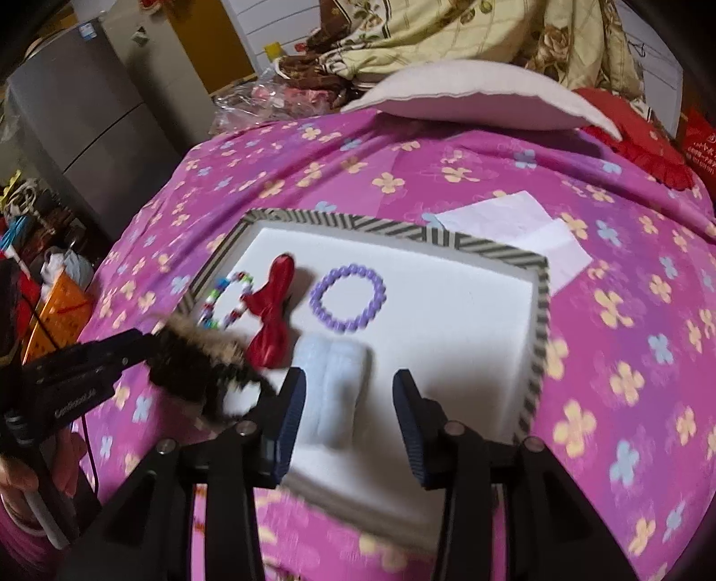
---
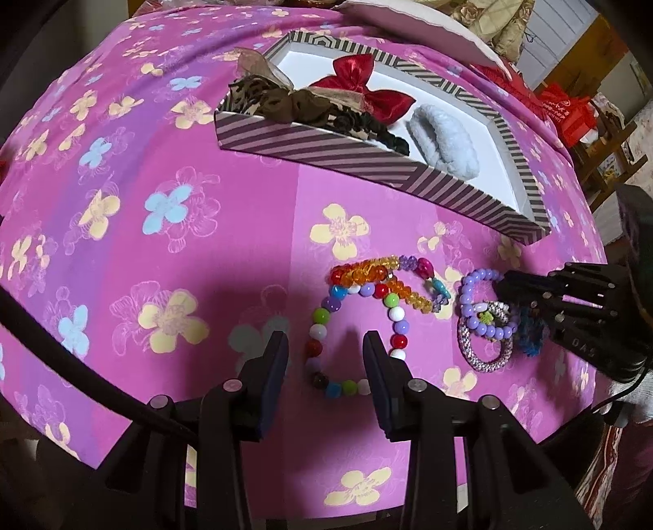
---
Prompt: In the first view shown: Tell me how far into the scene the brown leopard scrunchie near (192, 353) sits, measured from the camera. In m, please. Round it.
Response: 0.23 meters.

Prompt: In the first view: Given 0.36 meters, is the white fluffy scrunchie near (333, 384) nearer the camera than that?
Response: yep

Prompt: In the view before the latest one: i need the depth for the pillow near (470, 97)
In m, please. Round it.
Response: Estimated at 0.28 meters.

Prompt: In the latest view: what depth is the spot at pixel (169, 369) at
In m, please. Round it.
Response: Maybe 0.11 meters.

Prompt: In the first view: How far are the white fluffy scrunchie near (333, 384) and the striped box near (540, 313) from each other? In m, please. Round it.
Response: Around 0.16 meters.

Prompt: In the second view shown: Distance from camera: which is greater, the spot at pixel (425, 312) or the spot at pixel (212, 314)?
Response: the spot at pixel (425, 312)

